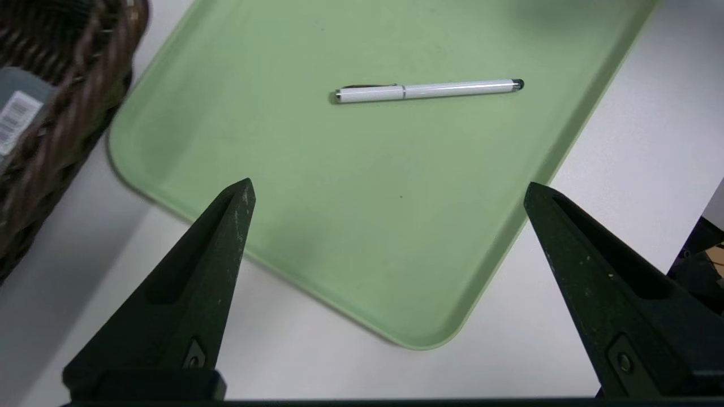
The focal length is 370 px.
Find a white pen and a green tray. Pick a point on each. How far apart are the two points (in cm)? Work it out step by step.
White pen: pixel (358, 92), depth: about 24.6 cm
Green tray: pixel (391, 180), depth: about 25.9 cm
Offset across the image: about 6.3 cm
Depth offset = 25.9 - 24.6 = 1.3 cm
Total distance = sqrt(offset across the image^2 + depth offset^2) = sqrt(6.3^2 + 1.3^2) = 6.4 cm
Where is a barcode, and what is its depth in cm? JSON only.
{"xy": [21, 109], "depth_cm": 20.2}
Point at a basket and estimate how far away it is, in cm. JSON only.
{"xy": [41, 31], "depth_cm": 21.8}
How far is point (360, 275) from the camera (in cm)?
25.8
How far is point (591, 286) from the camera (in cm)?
8.7
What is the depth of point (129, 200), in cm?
23.6
